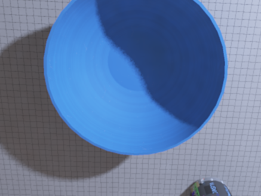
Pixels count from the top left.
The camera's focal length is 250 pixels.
> From where this photo was taken, how far away is the bowl @ column 135, row 65 in cm?
34.1
> How far away does point column 175, row 14 sit from the point where this was shot in cm?
29.3
> Tell me if point column 196, row 120 is nearer to the camera than 50 centimeters. Return a boolean.
True
